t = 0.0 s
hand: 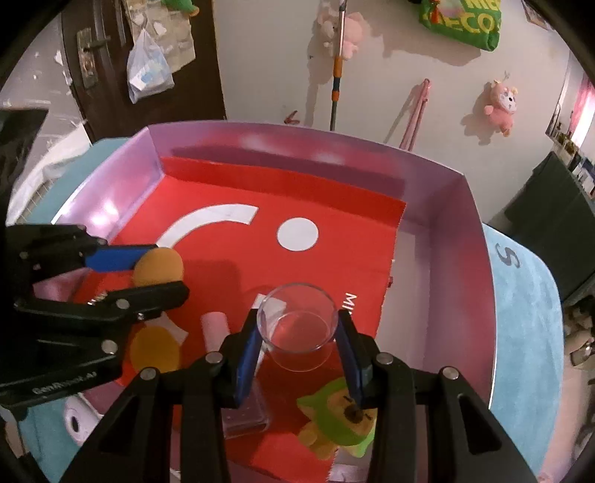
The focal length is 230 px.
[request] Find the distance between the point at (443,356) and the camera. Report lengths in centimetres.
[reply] 10.5 cm
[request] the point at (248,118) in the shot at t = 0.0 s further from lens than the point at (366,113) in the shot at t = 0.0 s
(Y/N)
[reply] Y
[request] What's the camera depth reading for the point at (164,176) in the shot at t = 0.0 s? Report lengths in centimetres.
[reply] 22.4 cm
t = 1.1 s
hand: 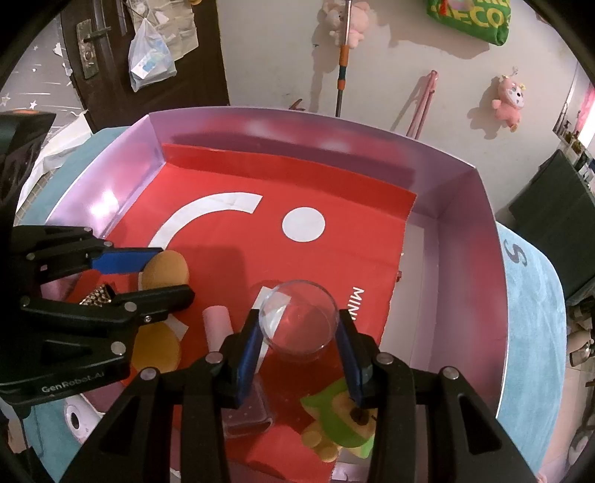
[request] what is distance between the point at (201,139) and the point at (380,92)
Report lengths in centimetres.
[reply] 99.2 cm
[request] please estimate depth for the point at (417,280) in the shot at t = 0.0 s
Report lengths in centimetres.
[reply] 16.0 cm
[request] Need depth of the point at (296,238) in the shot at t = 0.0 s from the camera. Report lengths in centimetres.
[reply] 17.6 cm
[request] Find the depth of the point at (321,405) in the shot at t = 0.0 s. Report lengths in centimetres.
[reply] 9.1 cm
